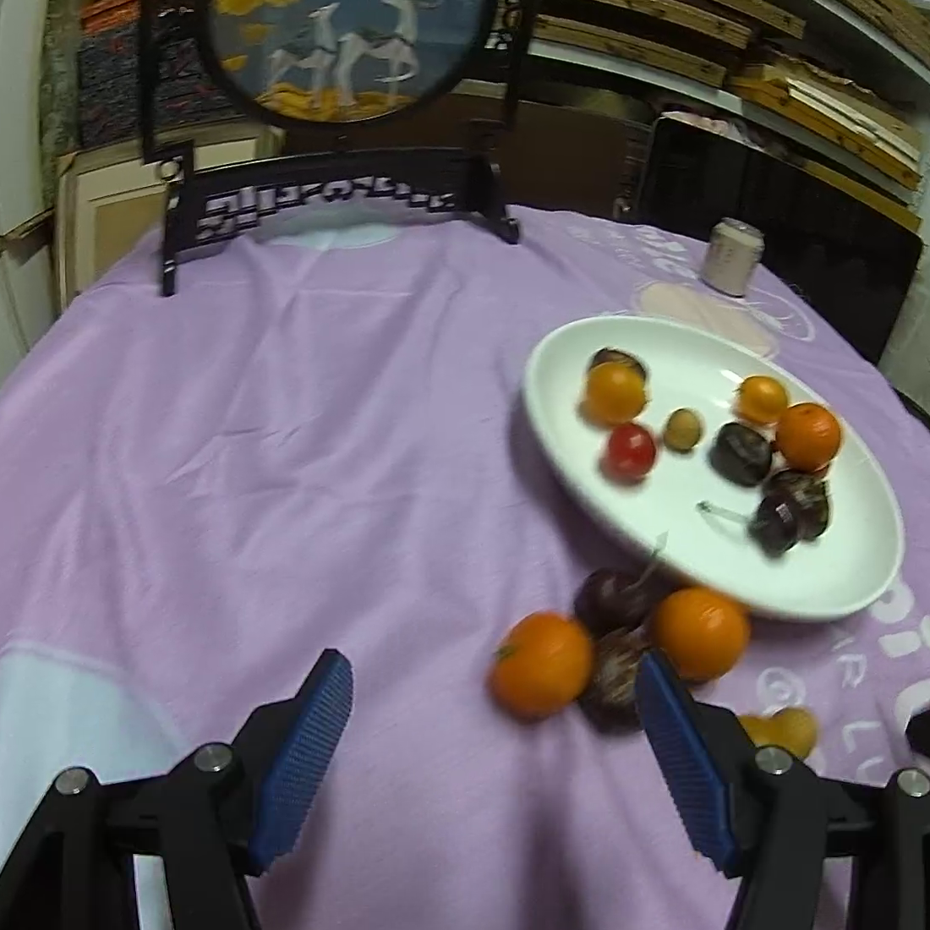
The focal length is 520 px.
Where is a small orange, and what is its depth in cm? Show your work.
Location: (544, 658)
Opposite edges: (502, 705), (581, 626)
Span in pixels = √((581 − 502)² + (705 − 626)²) = 112 px
Actual span ≈ 3.9 cm
Depth = focal length × actual span ÷ span in pixels = 520 × 3.9 ÷ 112 = 18.1 cm
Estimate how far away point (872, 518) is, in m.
0.268
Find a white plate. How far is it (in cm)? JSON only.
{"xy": [831, 577], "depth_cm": 24.5}
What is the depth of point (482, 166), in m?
0.498
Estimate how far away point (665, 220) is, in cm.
104.9
